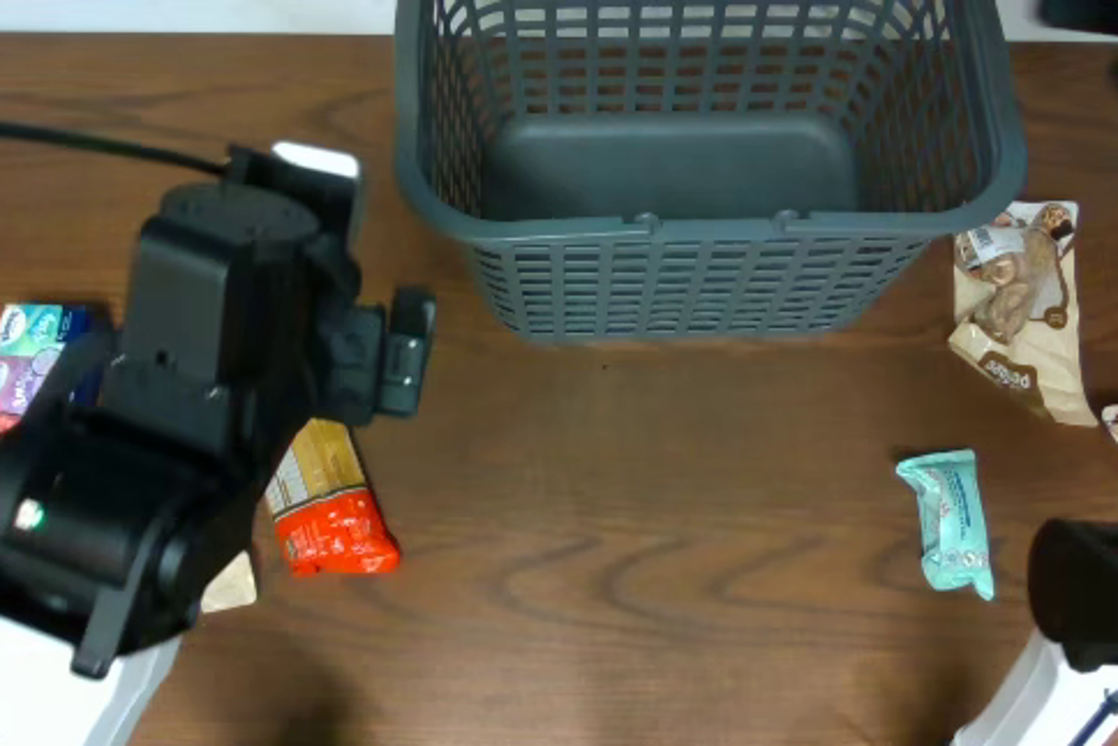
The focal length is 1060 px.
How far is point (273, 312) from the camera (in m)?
0.396
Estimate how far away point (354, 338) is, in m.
0.509
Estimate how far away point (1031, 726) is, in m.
0.599
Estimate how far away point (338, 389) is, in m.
0.523
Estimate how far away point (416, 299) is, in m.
0.528
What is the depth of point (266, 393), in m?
0.435
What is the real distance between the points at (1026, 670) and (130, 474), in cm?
49.2
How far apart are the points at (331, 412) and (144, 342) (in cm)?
15.4
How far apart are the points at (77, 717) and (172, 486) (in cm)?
8.3
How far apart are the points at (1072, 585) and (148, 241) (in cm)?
43.5
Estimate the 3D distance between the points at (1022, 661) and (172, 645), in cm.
46.7
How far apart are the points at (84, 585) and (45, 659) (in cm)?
2.9
